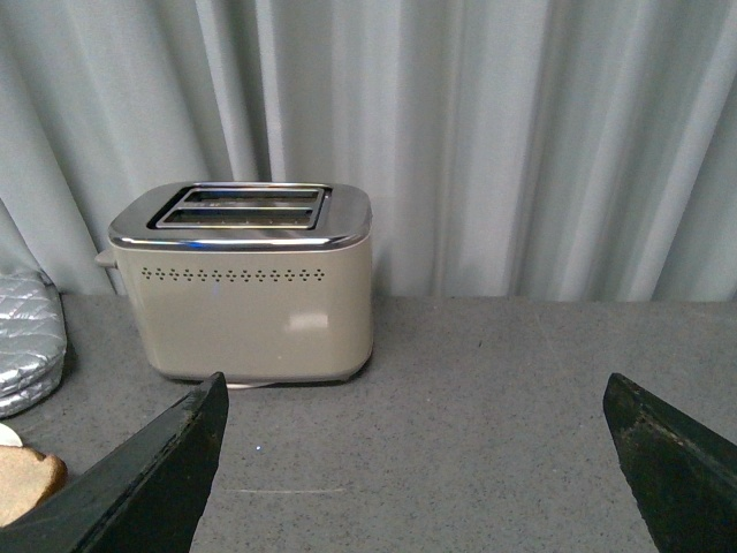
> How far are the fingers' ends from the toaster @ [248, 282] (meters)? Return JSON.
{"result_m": 0.345}
